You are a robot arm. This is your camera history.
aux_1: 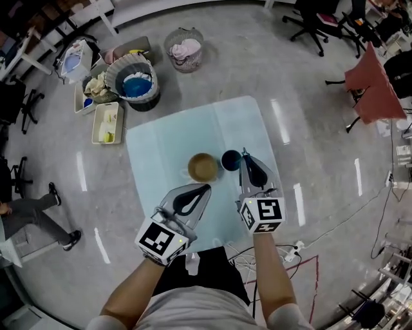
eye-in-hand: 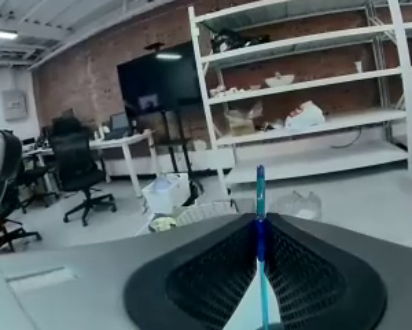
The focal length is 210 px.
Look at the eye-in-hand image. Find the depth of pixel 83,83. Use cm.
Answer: Approx. 350 cm.
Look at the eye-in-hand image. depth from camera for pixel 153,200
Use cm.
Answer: Approx. 175 cm.
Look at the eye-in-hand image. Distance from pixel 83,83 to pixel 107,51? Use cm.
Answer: Approx. 83 cm.
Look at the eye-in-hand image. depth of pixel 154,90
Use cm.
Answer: Approx. 242 cm.
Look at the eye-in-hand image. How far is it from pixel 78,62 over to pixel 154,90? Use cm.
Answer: Approx. 222 cm.
